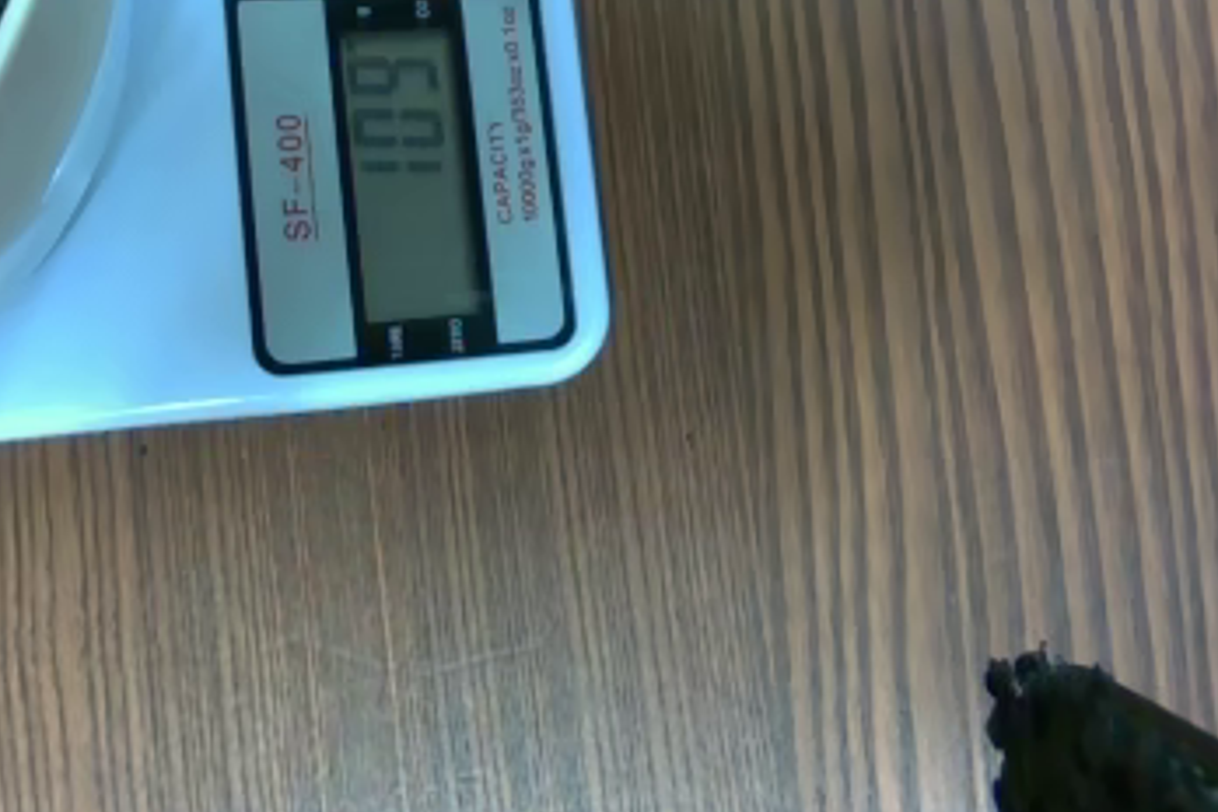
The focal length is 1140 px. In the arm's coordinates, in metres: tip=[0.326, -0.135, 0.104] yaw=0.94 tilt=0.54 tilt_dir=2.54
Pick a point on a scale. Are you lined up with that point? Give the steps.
Scale: pixel (313, 246)
Spot straight below the gripper: (505, 537)
Error right in the image ~ -0.033 m
Error up in the image ~ 0.052 m
Image right, in the arm's axes = (cos(yaw), sin(yaw)) = (cos(0.94), sin(0.94)) = (0.590, 0.808)
Image up, in the arm's axes = (-sin(yaw), cos(yaw)) = (-0.808, 0.590)
Move = error right * image right + error up * image up = -0.033 * (0.590, 0.808) + 0.052 * (-0.808, 0.590) = (-0.061, 0.004) m
Goal = tip + move = (0.326, -0.135) + (-0.061, 0.004) = (0.265, -0.131) m
Length of the move = sqrt((-0.061)**2 + 0.004**2) = 0.061 m
Lined up (within 0.02 m)? 0.061 >= 0.02, so no
